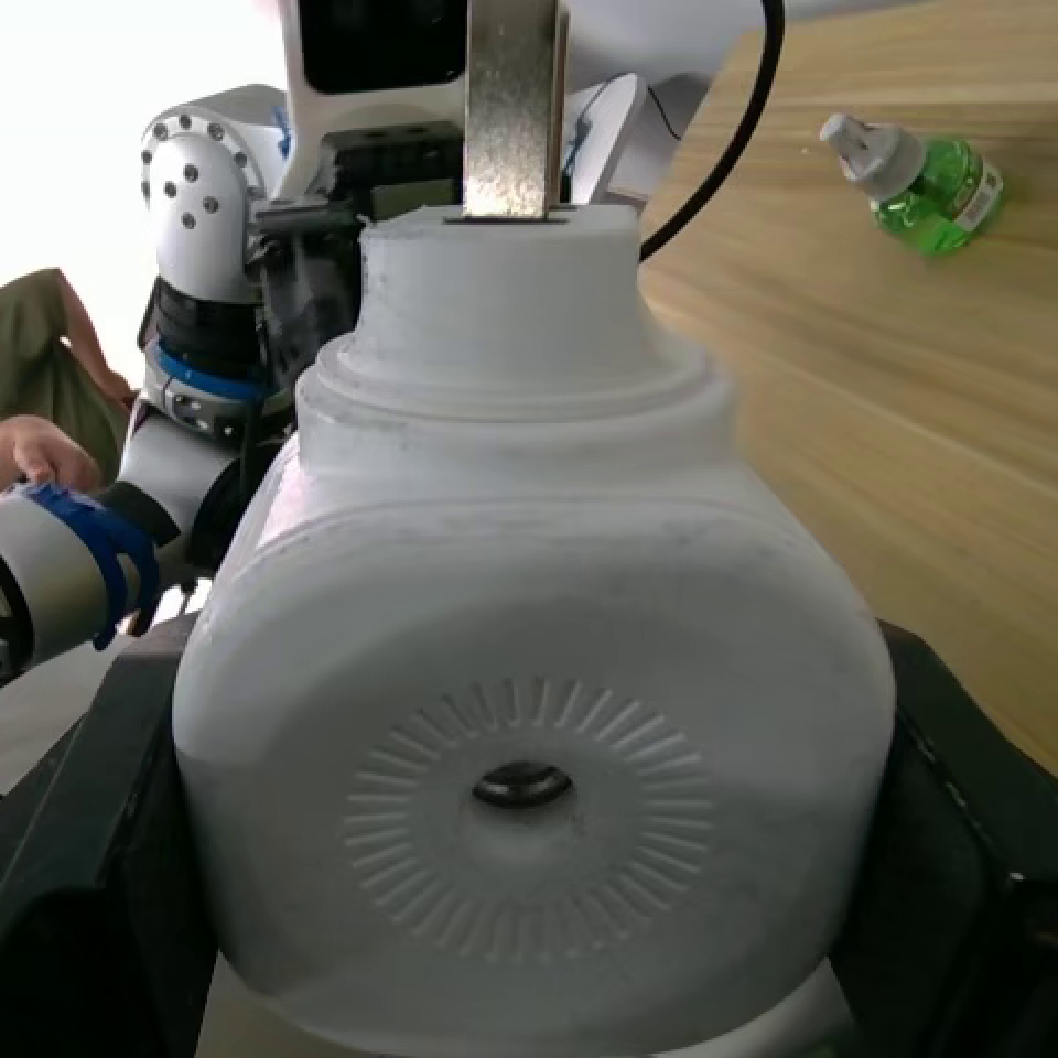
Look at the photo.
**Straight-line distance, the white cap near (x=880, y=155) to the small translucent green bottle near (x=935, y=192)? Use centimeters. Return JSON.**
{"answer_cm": 3.0}

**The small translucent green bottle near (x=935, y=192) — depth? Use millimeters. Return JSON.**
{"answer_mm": 358}

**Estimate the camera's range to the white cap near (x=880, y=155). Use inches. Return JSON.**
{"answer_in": 13.9}

